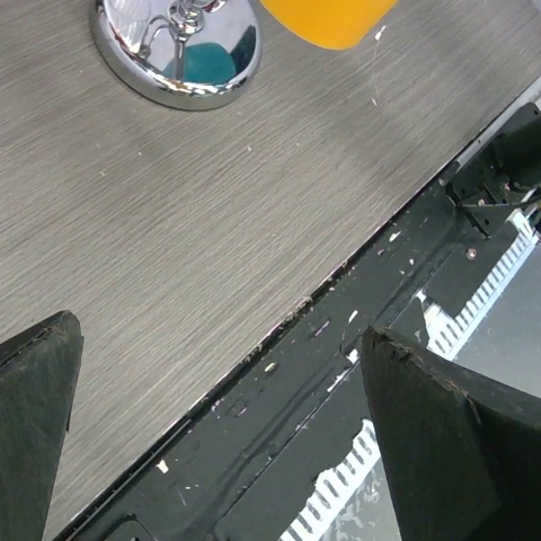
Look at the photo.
<question>Along the approach axis only, how far from the fingertips to the yellow cup at x=330, y=23?
[a] 90 millimetres [b] 147 millimetres</question>
<answer>b</answer>
<question>Sideways adjustment for the yellow cup at x=330, y=23?
[a] 48 millimetres right [b] 48 millimetres left</question>
<answer>a</answer>
